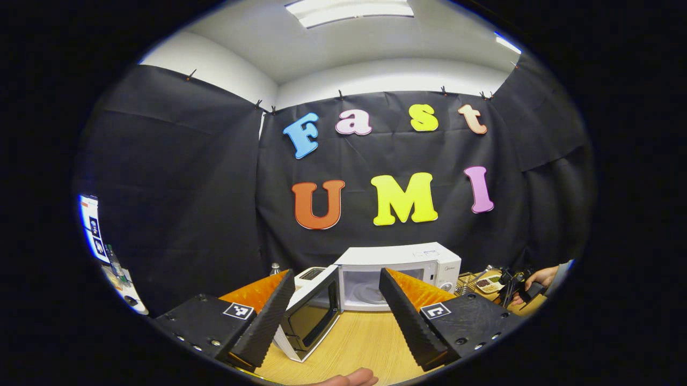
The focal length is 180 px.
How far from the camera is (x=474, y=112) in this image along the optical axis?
78.6cm

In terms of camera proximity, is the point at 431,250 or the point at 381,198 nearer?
the point at 431,250

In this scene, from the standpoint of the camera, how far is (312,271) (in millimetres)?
608

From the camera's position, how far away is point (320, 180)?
0.934 meters

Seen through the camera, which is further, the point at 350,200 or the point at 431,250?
the point at 350,200

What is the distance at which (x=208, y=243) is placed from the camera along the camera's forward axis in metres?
0.632

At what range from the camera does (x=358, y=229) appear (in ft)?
2.769

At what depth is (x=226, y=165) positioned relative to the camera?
786 millimetres

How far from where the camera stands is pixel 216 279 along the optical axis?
602mm

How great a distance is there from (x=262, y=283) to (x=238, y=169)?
0.953 meters

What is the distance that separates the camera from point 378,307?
1.450 ft

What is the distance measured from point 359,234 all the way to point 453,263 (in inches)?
20.46

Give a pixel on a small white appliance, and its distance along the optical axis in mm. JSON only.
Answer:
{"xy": [311, 273], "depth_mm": 574}

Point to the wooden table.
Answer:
(359,343)

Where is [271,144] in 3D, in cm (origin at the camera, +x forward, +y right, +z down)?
(101.2, -46.1, -37.9)

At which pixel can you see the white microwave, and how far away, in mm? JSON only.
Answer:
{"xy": [397, 265], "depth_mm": 432}

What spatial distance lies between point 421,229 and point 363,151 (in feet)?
1.857

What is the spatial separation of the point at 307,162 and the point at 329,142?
18.9 centimetres

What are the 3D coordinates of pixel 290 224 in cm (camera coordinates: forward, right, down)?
(89.9, -28.0, 18.4)
